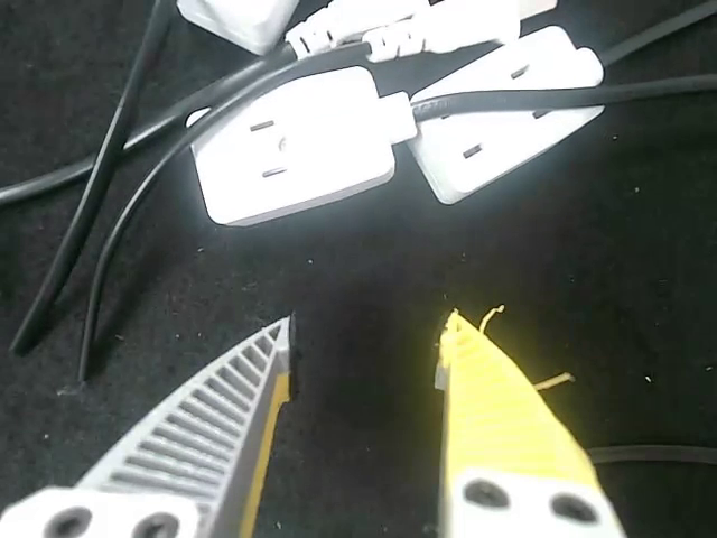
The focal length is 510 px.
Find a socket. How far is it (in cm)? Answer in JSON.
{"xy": [297, 147], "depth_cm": 13.1}
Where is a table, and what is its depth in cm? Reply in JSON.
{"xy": [627, 337], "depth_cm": 15.5}
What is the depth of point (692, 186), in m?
0.159
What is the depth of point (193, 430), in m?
0.090
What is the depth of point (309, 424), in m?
0.150
